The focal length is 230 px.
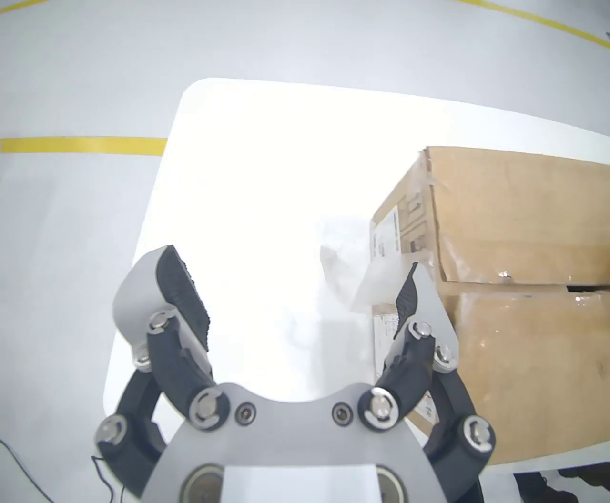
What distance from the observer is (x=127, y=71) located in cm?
116.7

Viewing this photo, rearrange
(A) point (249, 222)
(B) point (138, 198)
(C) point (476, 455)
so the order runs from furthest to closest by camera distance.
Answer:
(B) point (138, 198) > (A) point (249, 222) > (C) point (476, 455)

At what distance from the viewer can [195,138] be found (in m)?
0.377

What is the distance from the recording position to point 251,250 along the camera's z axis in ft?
1.102

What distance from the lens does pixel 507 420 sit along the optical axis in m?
0.142

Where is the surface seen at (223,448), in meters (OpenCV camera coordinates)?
(-0.018, 0.048, 0.053)

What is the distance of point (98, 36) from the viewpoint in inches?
48.63

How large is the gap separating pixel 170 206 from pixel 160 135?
100.2cm

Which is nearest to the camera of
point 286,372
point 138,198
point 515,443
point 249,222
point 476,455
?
point 476,455

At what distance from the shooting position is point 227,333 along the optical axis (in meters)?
0.311

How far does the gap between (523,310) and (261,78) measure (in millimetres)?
1431

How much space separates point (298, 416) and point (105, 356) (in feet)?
3.853

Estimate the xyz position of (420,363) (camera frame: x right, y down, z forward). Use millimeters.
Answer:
(41, 37, 74)

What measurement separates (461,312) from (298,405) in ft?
0.475

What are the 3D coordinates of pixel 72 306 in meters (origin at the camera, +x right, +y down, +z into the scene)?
(-0.946, 0.223, 0.898)

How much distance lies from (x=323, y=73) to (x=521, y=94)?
3.763ft

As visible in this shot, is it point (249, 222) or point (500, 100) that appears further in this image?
point (500, 100)

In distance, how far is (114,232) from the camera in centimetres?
97.0

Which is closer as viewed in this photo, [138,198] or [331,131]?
[331,131]

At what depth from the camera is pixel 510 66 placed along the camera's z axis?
1217mm

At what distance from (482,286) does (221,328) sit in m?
0.294

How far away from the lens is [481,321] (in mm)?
151

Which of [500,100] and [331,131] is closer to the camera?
[331,131]
